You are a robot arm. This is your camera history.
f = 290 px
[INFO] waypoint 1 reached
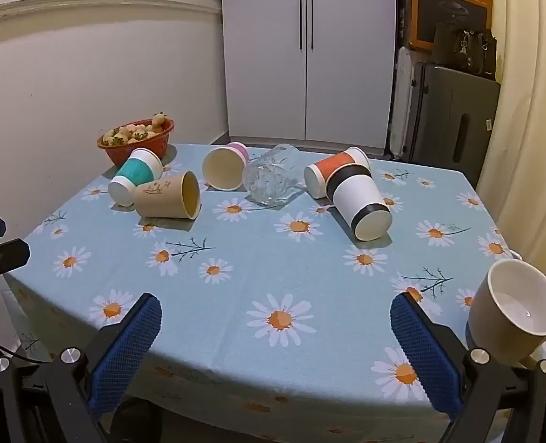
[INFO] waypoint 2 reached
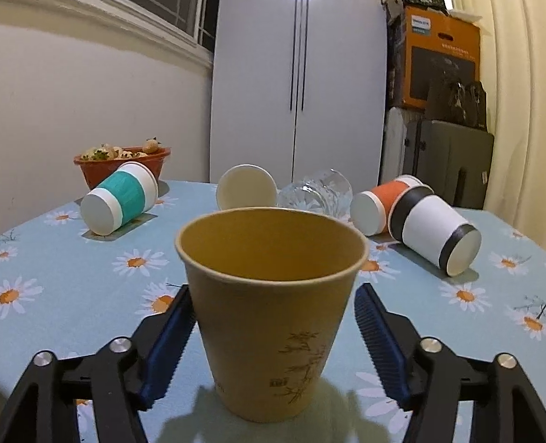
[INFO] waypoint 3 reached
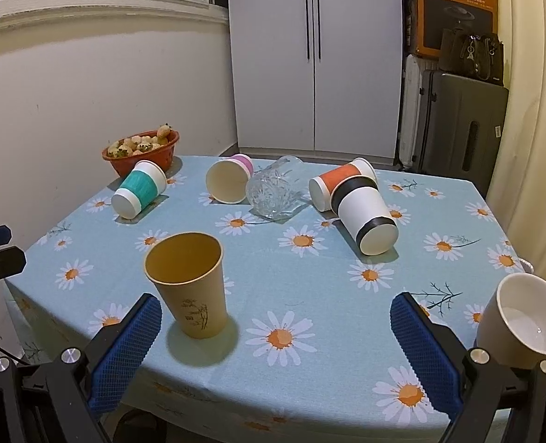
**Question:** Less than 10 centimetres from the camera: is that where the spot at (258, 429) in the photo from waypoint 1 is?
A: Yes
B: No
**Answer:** B: No

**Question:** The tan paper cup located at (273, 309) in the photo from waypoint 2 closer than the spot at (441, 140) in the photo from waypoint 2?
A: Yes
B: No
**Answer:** A: Yes

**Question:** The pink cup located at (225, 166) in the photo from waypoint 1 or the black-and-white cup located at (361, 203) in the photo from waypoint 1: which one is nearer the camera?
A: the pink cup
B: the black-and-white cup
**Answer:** B: the black-and-white cup

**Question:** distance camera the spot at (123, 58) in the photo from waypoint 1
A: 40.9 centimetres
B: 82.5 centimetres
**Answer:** B: 82.5 centimetres

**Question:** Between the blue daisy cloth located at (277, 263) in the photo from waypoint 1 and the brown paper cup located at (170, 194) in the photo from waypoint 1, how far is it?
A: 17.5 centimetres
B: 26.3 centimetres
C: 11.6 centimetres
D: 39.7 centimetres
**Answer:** A: 17.5 centimetres

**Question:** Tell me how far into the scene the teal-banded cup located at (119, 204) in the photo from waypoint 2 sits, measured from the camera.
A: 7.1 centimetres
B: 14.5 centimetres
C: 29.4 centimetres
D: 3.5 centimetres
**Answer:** C: 29.4 centimetres

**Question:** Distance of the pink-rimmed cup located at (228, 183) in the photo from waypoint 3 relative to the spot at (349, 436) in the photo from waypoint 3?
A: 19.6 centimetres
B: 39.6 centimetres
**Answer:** B: 39.6 centimetres

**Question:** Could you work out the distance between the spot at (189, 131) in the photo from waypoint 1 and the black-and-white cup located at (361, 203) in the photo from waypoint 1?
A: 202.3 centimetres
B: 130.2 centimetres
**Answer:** B: 130.2 centimetres

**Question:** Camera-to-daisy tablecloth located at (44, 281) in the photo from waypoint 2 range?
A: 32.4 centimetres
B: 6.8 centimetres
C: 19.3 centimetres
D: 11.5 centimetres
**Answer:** C: 19.3 centimetres

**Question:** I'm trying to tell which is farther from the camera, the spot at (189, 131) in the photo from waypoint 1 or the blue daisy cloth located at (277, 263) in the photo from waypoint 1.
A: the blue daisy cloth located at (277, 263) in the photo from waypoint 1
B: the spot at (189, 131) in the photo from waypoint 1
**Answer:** B: the spot at (189, 131) in the photo from waypoint 1

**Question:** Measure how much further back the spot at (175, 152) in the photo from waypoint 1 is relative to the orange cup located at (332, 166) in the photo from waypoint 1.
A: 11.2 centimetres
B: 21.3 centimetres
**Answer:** B: 21.3 centimetres

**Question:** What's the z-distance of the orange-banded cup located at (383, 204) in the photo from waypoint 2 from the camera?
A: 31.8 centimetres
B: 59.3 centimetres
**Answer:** A: 31.8 centimetres

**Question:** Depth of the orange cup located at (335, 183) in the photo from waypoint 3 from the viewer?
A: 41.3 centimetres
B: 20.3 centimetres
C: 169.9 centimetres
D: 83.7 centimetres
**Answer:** A: 41.3 centimetres

